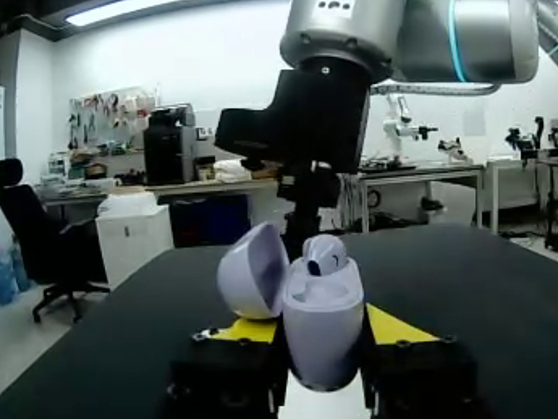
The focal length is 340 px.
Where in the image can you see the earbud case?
(321,298)

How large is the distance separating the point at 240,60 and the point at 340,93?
3.13 meters

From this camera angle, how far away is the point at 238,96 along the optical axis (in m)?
3.07

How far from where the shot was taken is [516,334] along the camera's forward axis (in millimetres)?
268

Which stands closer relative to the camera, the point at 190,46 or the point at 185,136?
the point at 185,136

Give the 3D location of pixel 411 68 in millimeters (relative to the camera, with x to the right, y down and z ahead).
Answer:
(116, -125, 268)

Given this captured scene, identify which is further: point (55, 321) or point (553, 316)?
point (55, 321)

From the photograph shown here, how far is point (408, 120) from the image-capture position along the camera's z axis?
2.58 meters

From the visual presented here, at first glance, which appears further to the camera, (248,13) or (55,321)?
(248,13)

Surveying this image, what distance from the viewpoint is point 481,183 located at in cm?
227.0

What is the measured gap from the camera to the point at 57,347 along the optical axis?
1.075ft

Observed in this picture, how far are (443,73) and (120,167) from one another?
3.41 meters

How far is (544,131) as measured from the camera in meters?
2.83

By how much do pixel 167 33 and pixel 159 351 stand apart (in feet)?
11.40

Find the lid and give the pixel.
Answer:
[253, 270]

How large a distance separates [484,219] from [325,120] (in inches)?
126.48

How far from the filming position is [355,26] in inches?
7.86

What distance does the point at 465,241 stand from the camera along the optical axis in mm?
577

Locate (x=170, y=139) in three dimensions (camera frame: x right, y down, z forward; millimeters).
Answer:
(-901, -550, 2671)
